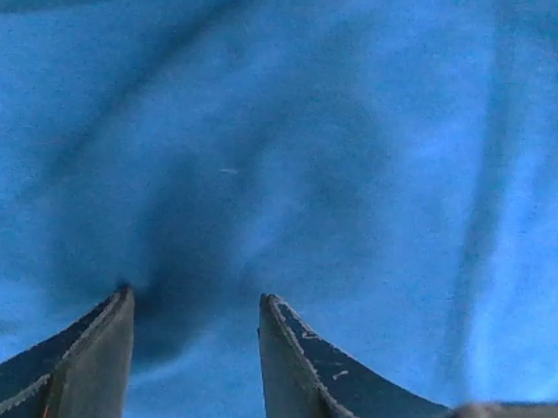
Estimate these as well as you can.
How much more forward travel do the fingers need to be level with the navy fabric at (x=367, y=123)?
3.2 centimetres

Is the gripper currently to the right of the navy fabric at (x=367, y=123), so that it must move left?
no

